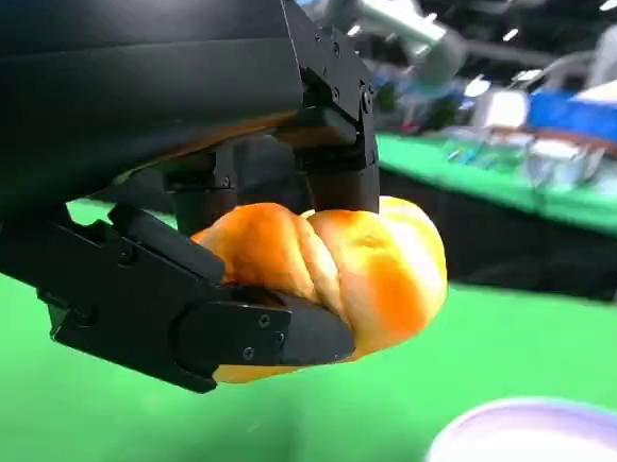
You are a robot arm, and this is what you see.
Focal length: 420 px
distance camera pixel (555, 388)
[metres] around 0.30 meters
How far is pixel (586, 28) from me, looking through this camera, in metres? around 4.04 meters
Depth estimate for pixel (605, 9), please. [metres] around 4.00 meters
